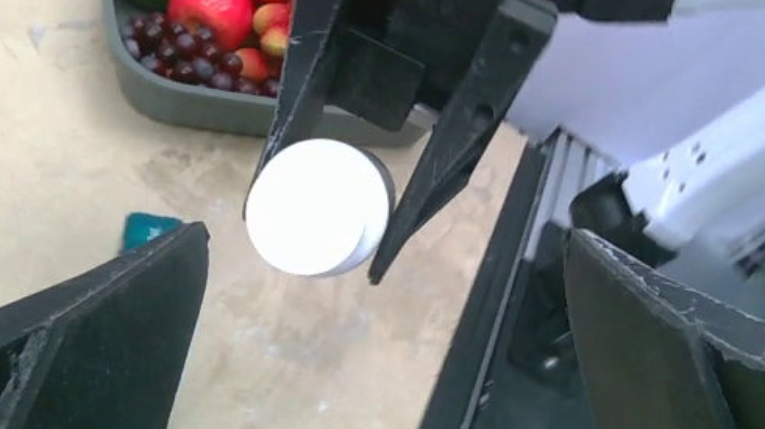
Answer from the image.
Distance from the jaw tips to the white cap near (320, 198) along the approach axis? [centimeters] 3.6 centimeters.
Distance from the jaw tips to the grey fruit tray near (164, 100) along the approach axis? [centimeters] 27.7 centimeters.
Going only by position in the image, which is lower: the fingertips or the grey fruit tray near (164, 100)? The fingertips.
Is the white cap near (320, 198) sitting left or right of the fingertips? Left.
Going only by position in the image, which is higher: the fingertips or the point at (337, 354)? The fingertips.
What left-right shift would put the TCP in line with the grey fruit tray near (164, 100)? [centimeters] Left by 19.6 centimeters.
